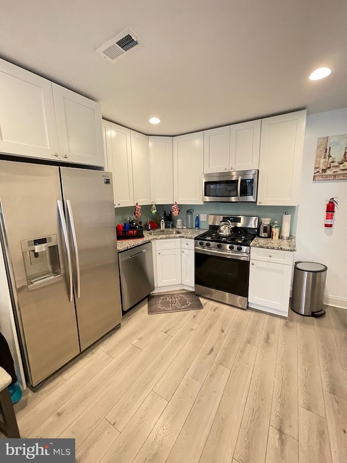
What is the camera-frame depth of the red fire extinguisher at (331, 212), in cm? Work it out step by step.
Edges: (333, 197), (327, 227)
Real span across the view ≈ 39.9 cm
Apparent span = √((333 − 327)² + (227 − 197)²) = 31 px
Focal length ≈ 190 px
Depth = focal length × real span ÷ apparent span = 190 × 39.9 ÷ 31 = 244.5 cm
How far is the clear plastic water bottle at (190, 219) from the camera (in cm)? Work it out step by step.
Edges: (189, 208), (189, 228)
Real span across the view ≈ 36.6 cm
Apparent span = 228 − 208 = 20 px
Depth = focal length × real span ÷ apparent span = 190 × 36.6 ÷ 20 = 347.7 cm
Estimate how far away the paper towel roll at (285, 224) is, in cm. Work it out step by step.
Edges: (287, 212), (284, 239)
Real span across the view ≈ 37.7 cm
Apparent span = √((287 − 284)² + (239 − 212)²) = 27 px
Depth = focal length × real span ÷ apparent span = 190 × 37.7 ÷ 27 = 265.3 cm
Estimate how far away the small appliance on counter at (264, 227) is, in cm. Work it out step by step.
Edges: (266, 217), (264, 238)
Real span across the view ≈ 29.1 cm
Apparent span = √((266 − 264)² + (238 − 217)²) = 21 px
Depth = focal length × real span ÷ apparent span = 190 × 29.1 ÷ 21 = 263.3 cm
